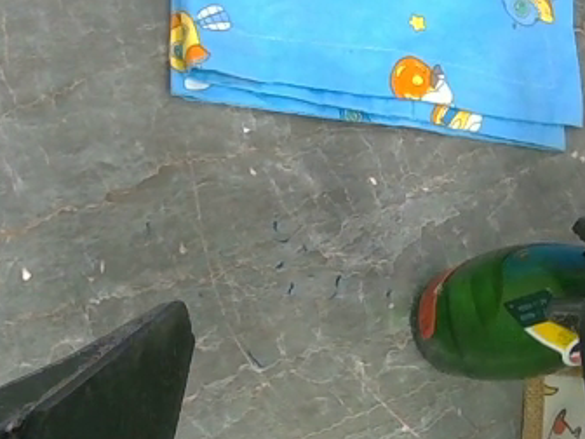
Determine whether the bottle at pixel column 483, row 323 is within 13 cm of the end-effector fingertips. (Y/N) N
